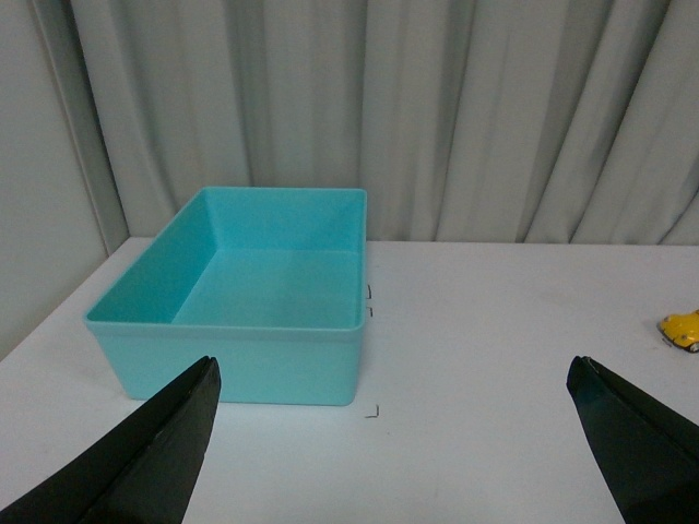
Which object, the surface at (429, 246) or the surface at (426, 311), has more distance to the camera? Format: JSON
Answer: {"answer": "surface at (429, 246)"}
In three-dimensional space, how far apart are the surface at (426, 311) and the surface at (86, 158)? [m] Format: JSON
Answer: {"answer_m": 0.490}
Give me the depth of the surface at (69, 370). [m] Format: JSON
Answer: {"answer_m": 0.451}
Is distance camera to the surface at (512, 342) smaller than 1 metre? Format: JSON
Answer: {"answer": true}
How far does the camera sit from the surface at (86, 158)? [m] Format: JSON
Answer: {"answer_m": 0.576}
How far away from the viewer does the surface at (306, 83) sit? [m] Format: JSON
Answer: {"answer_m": 0.548}
